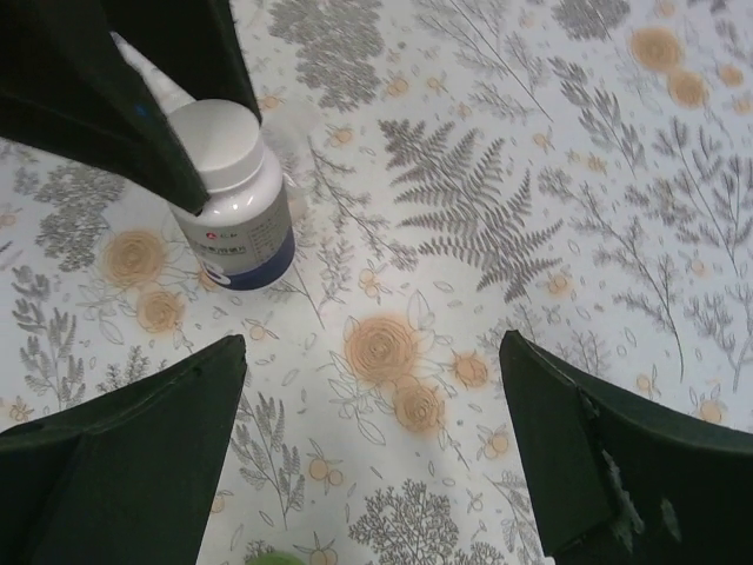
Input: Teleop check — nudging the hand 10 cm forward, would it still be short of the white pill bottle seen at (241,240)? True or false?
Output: false
